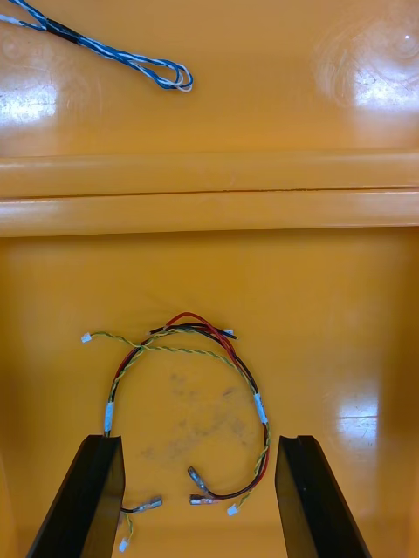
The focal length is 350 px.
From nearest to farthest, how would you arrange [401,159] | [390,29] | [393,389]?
[401,159] < [390,29] < [393,389]

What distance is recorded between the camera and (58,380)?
8.79 inches

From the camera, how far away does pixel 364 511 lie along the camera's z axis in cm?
25.4

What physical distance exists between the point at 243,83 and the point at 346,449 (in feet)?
0.804

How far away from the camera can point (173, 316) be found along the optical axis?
213 mm

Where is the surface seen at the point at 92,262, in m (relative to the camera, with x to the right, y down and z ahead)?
(-0.065, -0.009, 0.205)

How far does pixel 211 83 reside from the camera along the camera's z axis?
181 millimetres

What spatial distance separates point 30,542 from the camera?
0.258 m

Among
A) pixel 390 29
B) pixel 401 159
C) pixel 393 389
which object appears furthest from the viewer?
pixel 393 389

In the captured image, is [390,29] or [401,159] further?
[390,29]

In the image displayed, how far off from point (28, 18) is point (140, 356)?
0.632 feet

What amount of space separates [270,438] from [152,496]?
0.097 meters

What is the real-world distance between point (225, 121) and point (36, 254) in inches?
5.22

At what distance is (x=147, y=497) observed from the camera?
0.811 ft

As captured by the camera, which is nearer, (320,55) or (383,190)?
(383,190)

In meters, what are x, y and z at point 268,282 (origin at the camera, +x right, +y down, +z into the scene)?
(0.040, 0.003, 0.209)

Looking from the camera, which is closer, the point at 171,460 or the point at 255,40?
the point at 255,40

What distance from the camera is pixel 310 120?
0.614ft

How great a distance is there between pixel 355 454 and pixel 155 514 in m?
0.151

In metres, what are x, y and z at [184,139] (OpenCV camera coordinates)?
(-0.010, -0.077, 0.189)

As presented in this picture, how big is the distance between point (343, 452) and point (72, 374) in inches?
7.66

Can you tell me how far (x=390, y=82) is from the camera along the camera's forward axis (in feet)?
0.600

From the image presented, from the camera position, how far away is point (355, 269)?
0.682ft
